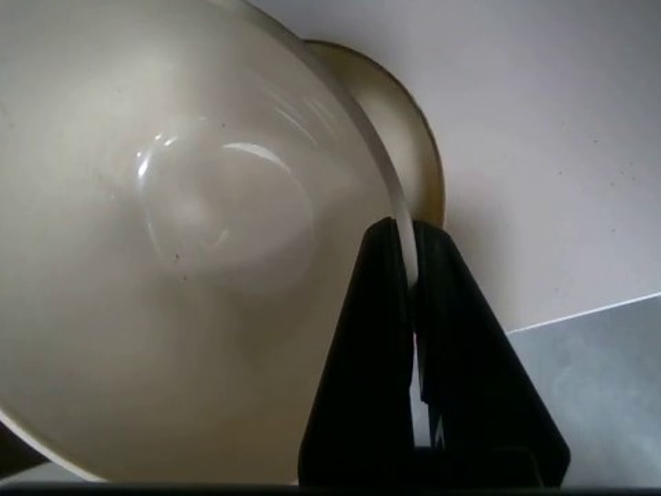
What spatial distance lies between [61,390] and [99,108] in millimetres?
107

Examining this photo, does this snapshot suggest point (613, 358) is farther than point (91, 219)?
Yes

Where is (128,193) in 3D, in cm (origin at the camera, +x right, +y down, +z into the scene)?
(-8.5, -2.3, 19.9)

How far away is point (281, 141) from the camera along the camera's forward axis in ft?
0.59

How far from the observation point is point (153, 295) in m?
0.20

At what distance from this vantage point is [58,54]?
156mm

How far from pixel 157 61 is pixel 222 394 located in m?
0.13

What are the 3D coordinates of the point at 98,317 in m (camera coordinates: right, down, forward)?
(-0.095, 0.029, 0.194)

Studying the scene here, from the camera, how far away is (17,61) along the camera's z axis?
0.15 m

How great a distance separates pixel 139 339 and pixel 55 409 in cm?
3.7

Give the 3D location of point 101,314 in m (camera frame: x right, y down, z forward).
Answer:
(-0.094, 0.028, 0.195)

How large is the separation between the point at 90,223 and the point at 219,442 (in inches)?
4.05

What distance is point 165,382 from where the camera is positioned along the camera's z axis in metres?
0.19

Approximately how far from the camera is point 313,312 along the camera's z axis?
190 mm

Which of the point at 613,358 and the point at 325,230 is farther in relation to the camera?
the point at 613,358

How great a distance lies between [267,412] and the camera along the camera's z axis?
0.18 meters

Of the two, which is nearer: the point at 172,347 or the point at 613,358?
the point at 172,347

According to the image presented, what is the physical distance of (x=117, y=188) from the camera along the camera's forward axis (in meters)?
0.20

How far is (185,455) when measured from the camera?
0.573ft

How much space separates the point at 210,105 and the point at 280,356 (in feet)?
0.34

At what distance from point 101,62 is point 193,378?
12.5 centimetres
